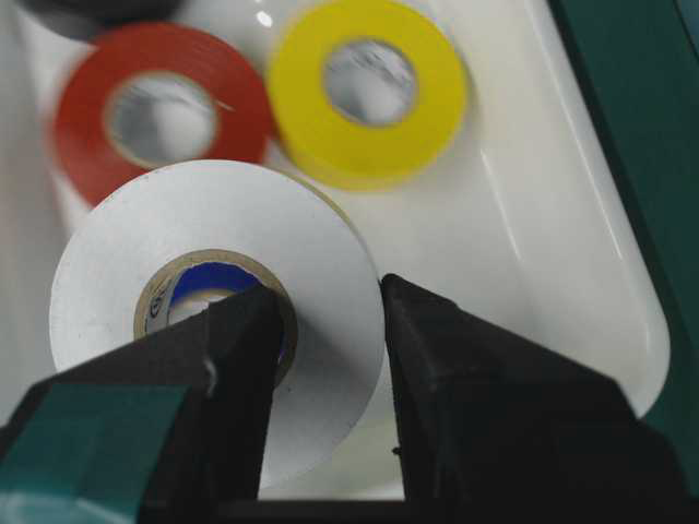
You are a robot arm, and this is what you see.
Q: camera to pixel 471,199 longer than camera to the white roll at 318,251?
A: yes
Q: Can you tell me which is farther away, pixel 378,331 or pixel 505,83? Reply in plain English.
A: It's pixel 505,83.
Q: How far does pixel 30,287 lie from the point of view of this shot in meters? Reply in plain English.
A: 0.240 m, roughly.
Q: What is the depth value of pixel 494,447 in meters? Reply in plain English.
A: Around 0.079 m.
Q: Where along the depth axis is pixel 275,274, counting from the camera in meters? Reply in plain English.
A: Somewhere near 0.143 m.
Q: Camera-to-pixel 284,454 range in meters? Reply in plain English.
A: Approximately 0.152 m.
Q: Could you work out the distance between pixel 505,83 and the white roll at 318,251 in meters? Reply in plain English.
A: Close to 0.166 m.
